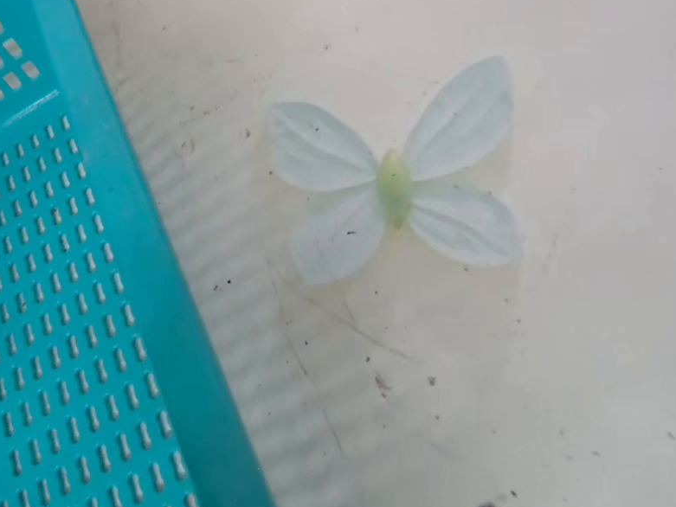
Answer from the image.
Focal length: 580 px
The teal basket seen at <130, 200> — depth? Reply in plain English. The teal basket seen at <130, 200> lies at roughly 5.5 in from the camera.
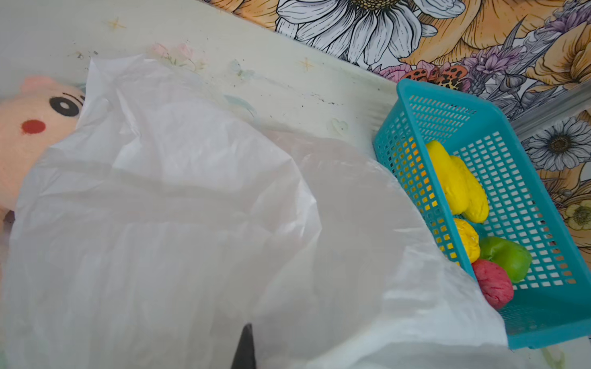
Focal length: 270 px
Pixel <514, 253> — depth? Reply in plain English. Pixel <514, 253> lies at roughly 18.7 in from the camera.
